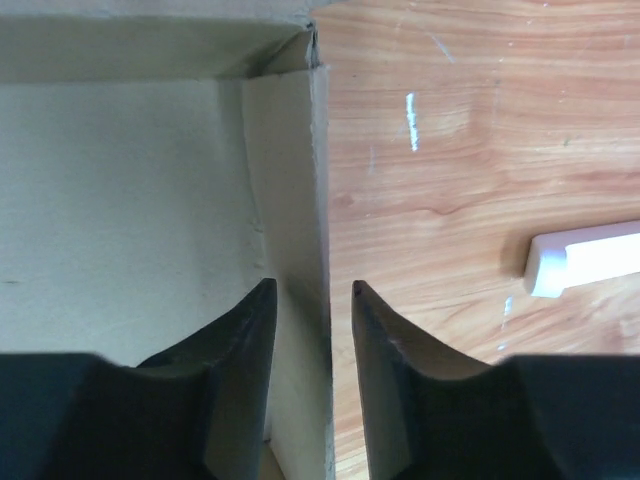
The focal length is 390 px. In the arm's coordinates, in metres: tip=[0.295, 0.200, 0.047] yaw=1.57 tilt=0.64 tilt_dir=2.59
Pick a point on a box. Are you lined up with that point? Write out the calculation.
Box: at (163, 124)
Where the gripper would land if lowered vertically: (300, 288)
Error right in the picture ≈ -0.042 m
Error up in the picture ≈ 0.060 m
Picture right, in the arm's axes = (cos(yaw), sin(yaw)) = (cos(1.57), sin(1.57)) = (0.001, 1.000)
Picture up, in the arm's axes = (-sin(yaw), cos(yaw)) = (-1.000, 0.001)
Move = error right × picture right + error up × picture up = -0.042 × (0.001, 1.000) + 0.060 × (-1.000, 0.001) = (-0.060, -0.042) m
Target = tip + move = (0.295, 0.200) + (-0.060, -0.042) = (0.235, 0.158) m
Distance to move = √((-0.060)² + (-0.042)²) = 0.073 m
Lined up (within 0.02 m)? 0.073 ≥ 0.02, so no
